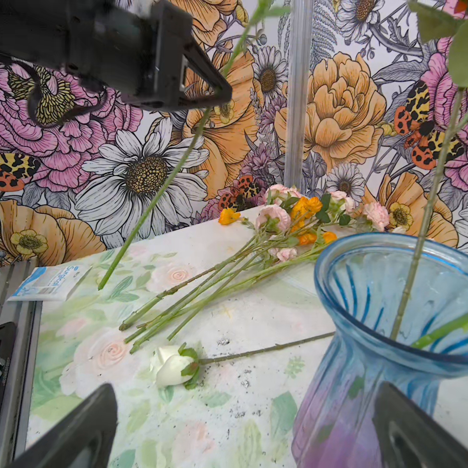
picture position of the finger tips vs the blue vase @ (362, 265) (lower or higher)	lower
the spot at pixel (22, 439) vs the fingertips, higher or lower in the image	lower
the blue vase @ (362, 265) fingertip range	12.7 centimetres
